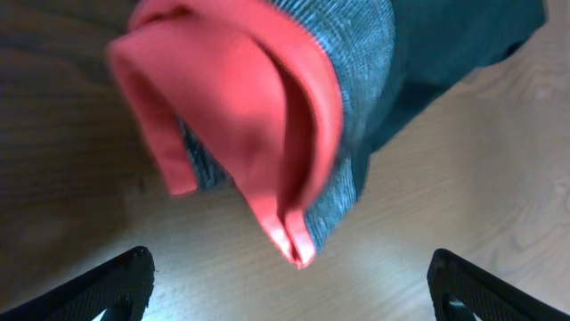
camera depth of the spot at (x=378, y=212) ... 21cm
measured depth of the spot at (x=450, y=98) ... 28cm
nearer item, the spot at (x=183, y=279) vs the spot at (x=34, y=223) ... The spot at (x=34, y=223)
